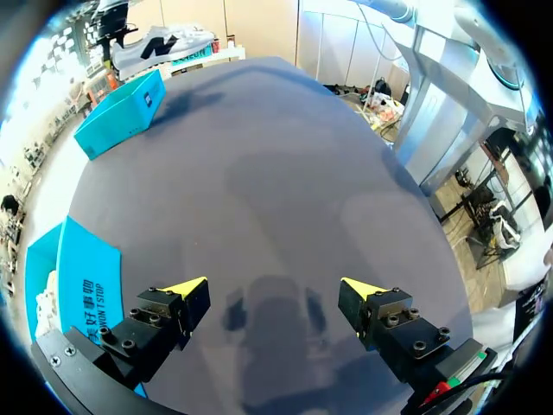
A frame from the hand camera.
Which is farther from the spot the photo was taken from, the surface at (348, 351) or the surface at (363, 69)? -> the surface at (363, 69)
Check which of the surface at (396, 307) and the surface at (239, 361) is farther from the camera. -> the surface at (239, 361)
So how far away from us is the surface at (252, 281) in this picture? -> 23.7 centimeters
